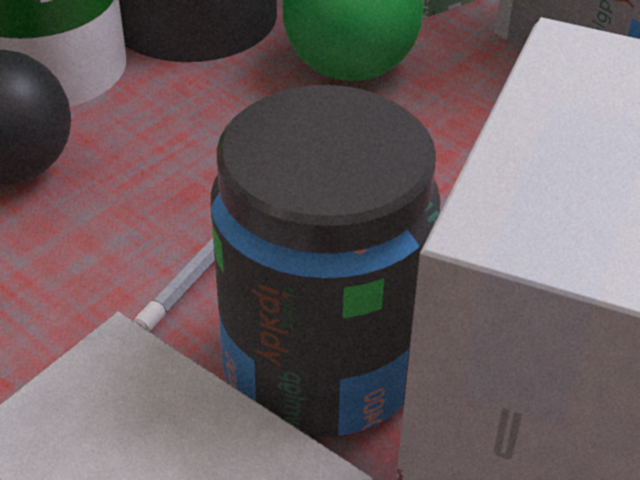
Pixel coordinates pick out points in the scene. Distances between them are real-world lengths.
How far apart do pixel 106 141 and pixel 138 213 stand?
0.05 meters

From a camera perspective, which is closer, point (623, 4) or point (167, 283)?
point (167, 283)

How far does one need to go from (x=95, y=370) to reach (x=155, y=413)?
2.8 centimetres

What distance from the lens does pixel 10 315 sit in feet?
1.37

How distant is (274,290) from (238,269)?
14 millimetres

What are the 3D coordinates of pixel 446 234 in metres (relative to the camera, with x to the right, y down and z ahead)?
(0.026, -0.001, 0.228)

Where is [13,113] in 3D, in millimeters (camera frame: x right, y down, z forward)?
(-122, -50, 434)

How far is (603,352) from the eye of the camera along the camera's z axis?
223 millimetres

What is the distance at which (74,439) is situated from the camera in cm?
34.4

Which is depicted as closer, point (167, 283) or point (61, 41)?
point (167, 283)

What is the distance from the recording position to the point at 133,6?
20.73 inches

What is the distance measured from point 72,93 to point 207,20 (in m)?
0.07

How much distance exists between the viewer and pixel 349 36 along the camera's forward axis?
487 millimetres

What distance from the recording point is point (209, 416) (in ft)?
1.15

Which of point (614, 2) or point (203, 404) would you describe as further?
point (614, 2)

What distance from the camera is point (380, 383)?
0.36 metres

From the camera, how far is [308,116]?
0.34 metres
